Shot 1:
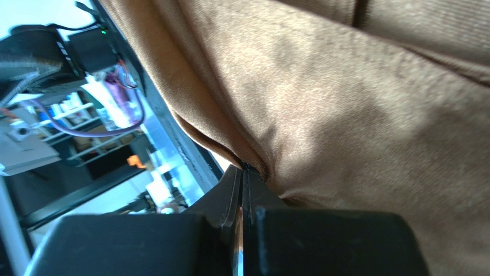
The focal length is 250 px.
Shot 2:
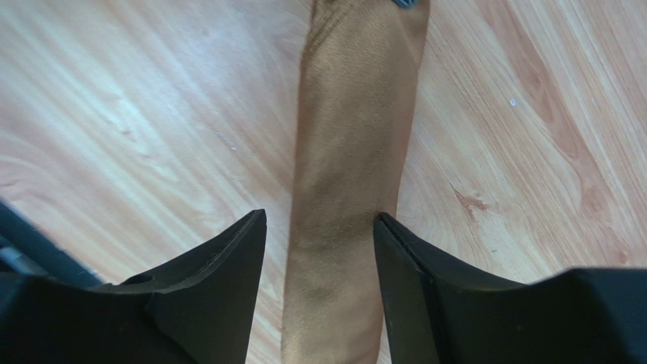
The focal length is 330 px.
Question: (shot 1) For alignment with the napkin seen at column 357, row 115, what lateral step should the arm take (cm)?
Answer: right by 3.6 centimetres

